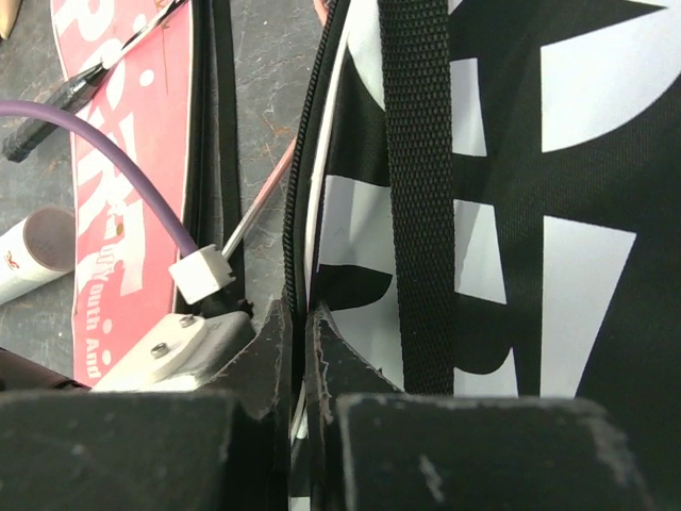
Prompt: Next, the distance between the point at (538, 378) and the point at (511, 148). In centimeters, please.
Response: Around 9.7 centimeters, point to point.

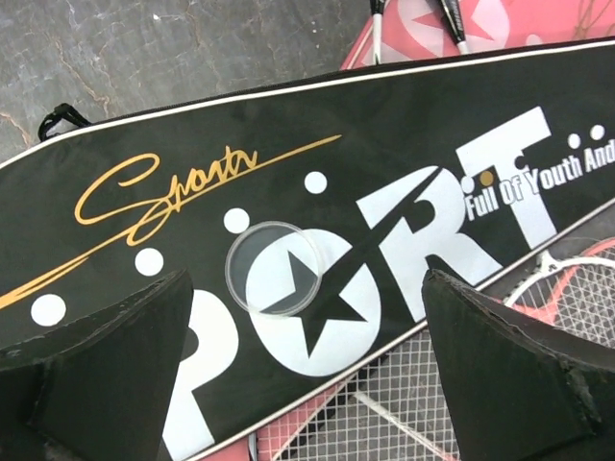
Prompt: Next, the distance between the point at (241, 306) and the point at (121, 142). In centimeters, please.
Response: Around 14.0 centimeters, point to point.

